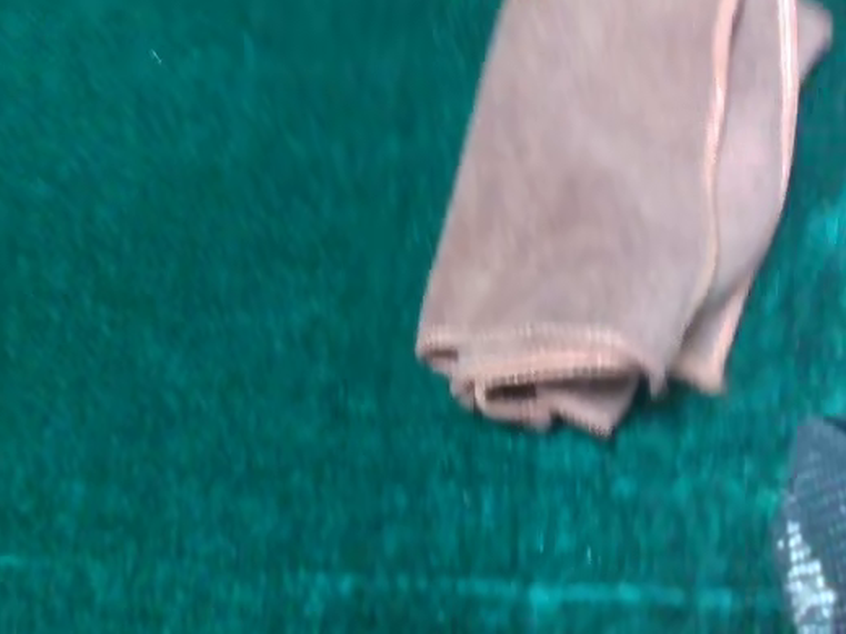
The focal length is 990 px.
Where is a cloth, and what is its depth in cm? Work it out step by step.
Location: (622, 179)
Endpoints: (477, 96), (787, 178)
Size in pixels = √((787 − 477)² + (178 − 96)²) = 321 px
Real size ≈ 9.8 cm
Depth = focal length × real size ÷ size in pixels = 990 × 9.8 ÷ 321 = 30.2 cm
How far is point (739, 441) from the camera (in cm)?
30.7
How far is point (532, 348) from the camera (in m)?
0.292
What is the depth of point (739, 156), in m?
0.303
